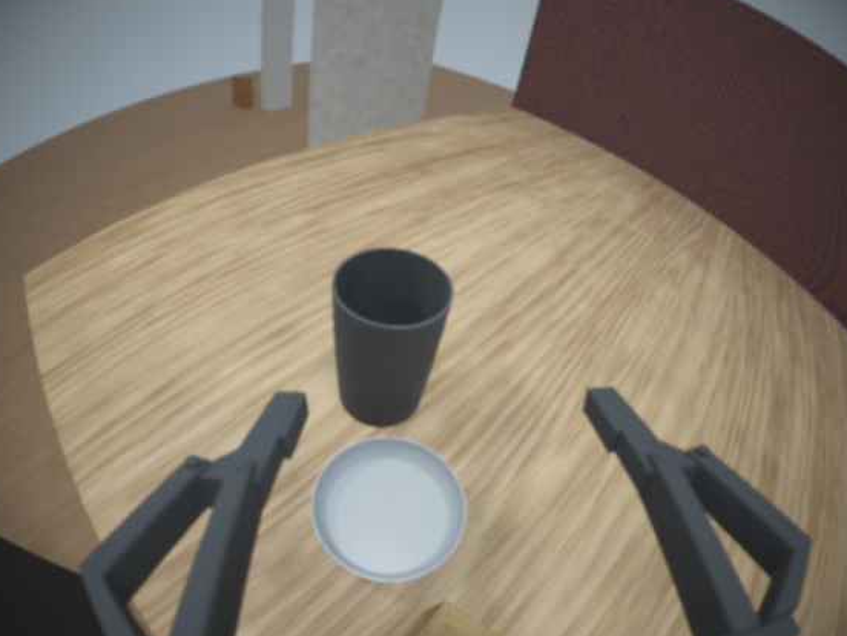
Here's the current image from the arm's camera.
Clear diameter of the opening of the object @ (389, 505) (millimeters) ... 83
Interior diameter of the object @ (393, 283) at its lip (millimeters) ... 60
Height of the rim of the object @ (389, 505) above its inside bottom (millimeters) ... 16
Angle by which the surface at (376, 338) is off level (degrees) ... 89
